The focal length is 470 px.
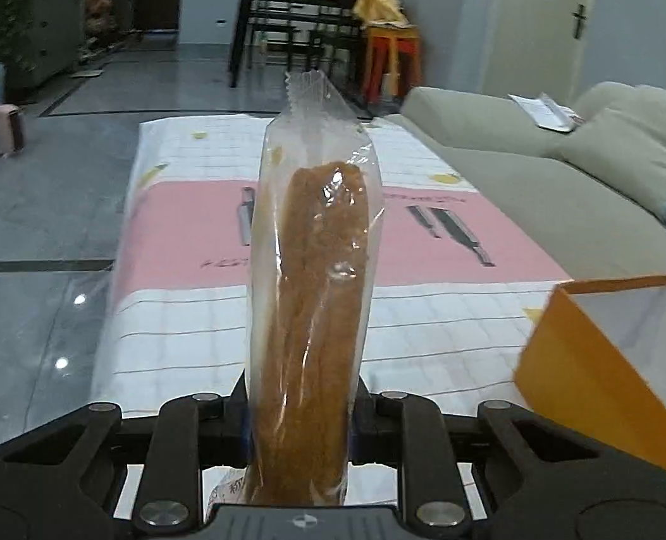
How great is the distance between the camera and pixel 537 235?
0.75 m

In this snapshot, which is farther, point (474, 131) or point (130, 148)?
point (130, 148)

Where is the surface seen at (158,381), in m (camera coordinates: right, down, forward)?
(-0.148, 0.096, 0.377)

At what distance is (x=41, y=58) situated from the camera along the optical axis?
8.037ft

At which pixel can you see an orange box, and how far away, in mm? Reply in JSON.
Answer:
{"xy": [611, 386], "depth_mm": 308}

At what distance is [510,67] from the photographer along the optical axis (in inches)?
103.85

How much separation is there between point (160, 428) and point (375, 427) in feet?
0.16

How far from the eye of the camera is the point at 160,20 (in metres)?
4.84

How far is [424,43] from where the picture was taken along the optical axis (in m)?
2.91

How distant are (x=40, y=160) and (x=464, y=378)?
6.464ft

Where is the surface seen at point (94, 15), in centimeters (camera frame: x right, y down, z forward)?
(-263.9, -287.8, 425.0)

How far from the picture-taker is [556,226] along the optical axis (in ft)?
2.58

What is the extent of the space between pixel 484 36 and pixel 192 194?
99.18 inches

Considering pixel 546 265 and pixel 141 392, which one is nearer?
pixel 141 392

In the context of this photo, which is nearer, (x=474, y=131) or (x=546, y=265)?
(x=546, y=265)

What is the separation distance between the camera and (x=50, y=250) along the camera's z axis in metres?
1.18

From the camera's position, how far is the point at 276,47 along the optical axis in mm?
4578

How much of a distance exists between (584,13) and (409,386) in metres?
3.15
